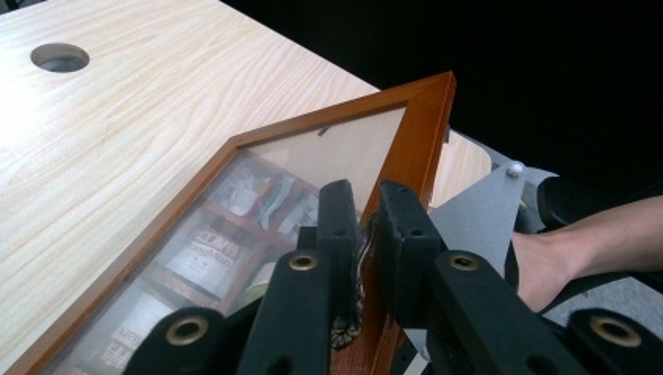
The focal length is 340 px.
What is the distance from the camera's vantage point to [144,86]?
0.376 metres

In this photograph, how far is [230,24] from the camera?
0.501 m

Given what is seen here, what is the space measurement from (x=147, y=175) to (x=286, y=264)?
294mm

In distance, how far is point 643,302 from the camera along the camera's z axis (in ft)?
4.871

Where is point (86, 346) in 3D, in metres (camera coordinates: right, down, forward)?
(-0.141, 0.091, 0.193)

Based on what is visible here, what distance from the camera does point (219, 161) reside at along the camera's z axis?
29.1 cm

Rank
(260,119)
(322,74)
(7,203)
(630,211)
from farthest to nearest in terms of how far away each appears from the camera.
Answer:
(322,74), (260,119), (630,211), (7,203)

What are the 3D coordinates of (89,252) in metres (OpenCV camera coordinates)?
(-0.188, 0.050, 0.262)

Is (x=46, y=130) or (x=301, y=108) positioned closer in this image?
(x=46, y=130)

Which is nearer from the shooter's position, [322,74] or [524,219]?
[322,74]

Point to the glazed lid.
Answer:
(415,141)

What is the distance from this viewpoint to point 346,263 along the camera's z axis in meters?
0.081

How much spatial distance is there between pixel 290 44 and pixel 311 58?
0.134 feet

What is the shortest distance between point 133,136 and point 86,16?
20.2cm

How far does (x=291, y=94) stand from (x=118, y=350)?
0.347m

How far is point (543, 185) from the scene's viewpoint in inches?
16.86

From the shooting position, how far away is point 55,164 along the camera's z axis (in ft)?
0.958

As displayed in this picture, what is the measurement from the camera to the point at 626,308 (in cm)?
142.7
